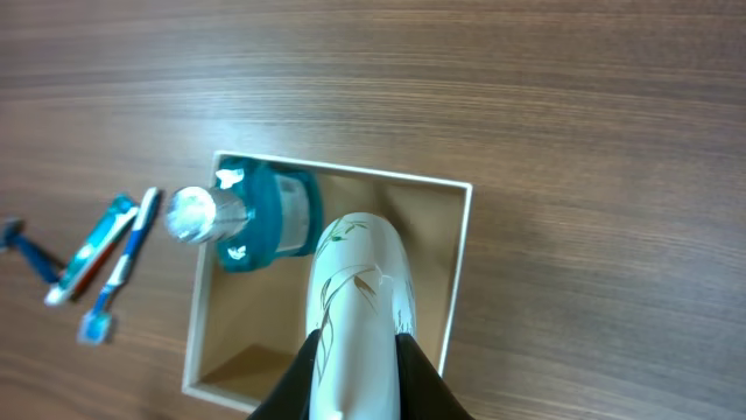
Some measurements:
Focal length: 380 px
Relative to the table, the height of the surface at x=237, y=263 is one hundred thirty-one millimetres.
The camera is three hundred fifty-two millimetres above the table.
